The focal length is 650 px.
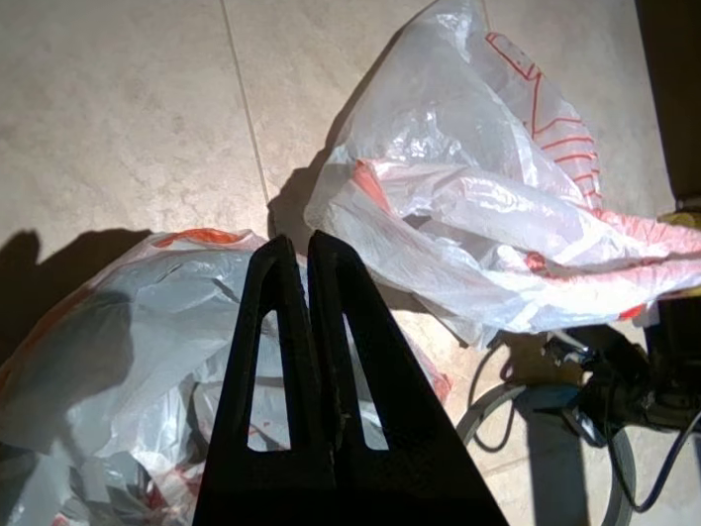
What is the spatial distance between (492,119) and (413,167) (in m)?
0.12

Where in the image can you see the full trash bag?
[126, 473]

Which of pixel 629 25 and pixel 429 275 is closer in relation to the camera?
pixel 429 275

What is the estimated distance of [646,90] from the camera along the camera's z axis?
0.79 meters

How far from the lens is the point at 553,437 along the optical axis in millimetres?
780

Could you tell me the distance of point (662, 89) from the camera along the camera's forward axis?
31.29 inches

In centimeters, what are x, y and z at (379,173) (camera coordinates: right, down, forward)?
(2.1, -7.3, 54.7)

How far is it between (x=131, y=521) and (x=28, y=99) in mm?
385

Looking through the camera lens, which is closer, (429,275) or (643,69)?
(429,275)

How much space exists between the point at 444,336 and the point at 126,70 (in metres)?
0.43

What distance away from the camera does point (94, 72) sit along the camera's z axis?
58.1 cm

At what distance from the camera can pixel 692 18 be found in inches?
31.87

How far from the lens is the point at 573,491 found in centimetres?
80.0

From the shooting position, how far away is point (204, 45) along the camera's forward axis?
0.62m

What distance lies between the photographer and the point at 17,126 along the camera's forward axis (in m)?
0.56

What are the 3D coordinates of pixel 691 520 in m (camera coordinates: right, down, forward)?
(0.446, 0.344, 0.929)

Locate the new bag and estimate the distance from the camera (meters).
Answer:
(501, 207), 0.525 meters

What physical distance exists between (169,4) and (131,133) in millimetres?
129
